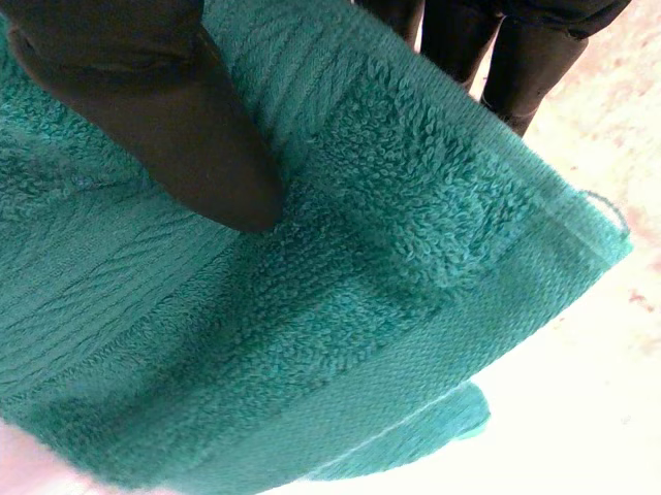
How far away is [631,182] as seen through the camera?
1.588ft

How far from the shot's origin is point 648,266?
0.488 meters

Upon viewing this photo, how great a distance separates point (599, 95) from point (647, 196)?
0.134m

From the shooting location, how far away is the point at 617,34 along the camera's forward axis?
47.0 cm

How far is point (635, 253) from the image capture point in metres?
0.493

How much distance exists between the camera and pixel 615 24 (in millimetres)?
469

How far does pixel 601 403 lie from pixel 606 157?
32.1cm

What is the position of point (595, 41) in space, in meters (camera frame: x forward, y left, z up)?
(0.481, -0.321, 0.242)

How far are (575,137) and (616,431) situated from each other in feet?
1.238

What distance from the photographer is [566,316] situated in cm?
54.4

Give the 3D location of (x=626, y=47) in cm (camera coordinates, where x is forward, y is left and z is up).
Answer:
(46.7, -34.7, 22.8)

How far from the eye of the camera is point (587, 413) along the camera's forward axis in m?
0.476

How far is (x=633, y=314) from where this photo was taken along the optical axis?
1.652 ft

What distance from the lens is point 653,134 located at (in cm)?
46.7

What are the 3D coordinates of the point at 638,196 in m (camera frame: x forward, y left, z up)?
(0.483, -0.374, 0.057)

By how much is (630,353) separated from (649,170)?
0.229m

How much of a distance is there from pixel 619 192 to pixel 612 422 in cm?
29.9
